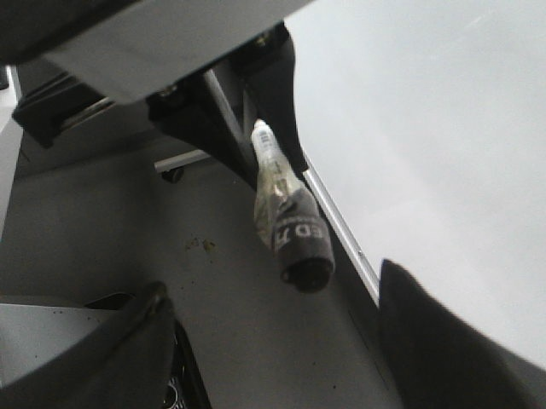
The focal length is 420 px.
In this photo, of the spot at pixel (127, 64) and the spot at pixel (65, 259), the one closer to the camera is the spot at pixel (127, 64).
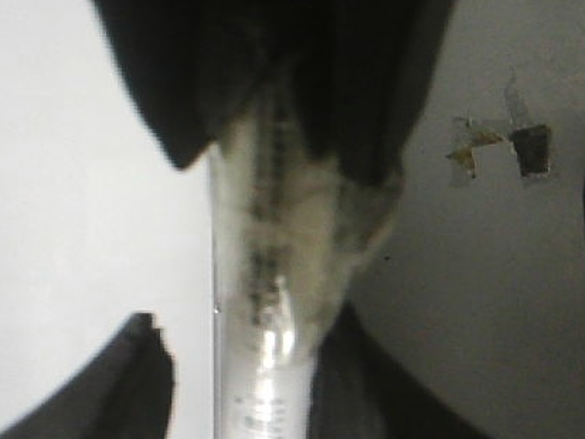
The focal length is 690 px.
In this photo, of the spot at pixel (361, 14) and the spot at pixel (261, 242), the one closer to the camera is the spot at pixel (361, 14).
